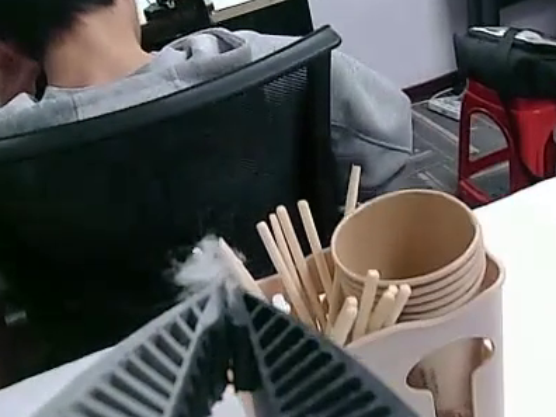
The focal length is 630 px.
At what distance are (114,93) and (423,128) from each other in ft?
5.894

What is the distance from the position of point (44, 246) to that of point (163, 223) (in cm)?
14.6

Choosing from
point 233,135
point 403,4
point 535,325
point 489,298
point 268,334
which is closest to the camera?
point 268,334

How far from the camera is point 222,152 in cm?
70.2

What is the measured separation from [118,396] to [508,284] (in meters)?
0.463

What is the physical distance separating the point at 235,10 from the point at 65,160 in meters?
1.013

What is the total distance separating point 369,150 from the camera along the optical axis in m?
0.848

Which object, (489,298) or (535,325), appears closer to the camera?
(489,298)

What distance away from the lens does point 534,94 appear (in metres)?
1.442

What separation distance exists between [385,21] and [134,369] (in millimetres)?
2420

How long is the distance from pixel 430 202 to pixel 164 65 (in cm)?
44.9

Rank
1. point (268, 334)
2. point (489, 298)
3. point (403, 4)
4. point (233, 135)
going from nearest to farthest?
point (268, 334) < point (489, 298) < point (233, 135) < point (403, 4)

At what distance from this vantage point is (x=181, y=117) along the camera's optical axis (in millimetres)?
651

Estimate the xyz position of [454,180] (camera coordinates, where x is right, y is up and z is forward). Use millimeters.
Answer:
(548, 88, 1983)

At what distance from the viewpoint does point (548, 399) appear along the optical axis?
0.417 m

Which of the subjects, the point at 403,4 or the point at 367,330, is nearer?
the point at 367,330

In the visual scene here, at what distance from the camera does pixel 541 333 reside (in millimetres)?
460

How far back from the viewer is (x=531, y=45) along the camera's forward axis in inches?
56.75

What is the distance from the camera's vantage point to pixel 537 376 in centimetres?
43.3

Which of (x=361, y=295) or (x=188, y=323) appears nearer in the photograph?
(x=188, y=323)

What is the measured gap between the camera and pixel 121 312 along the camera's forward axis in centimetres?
81.7

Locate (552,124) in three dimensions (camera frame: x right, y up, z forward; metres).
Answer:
(0.628, 0.193, 1.461)

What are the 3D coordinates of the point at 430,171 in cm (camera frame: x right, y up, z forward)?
(49.5, 11.9, 206.9)
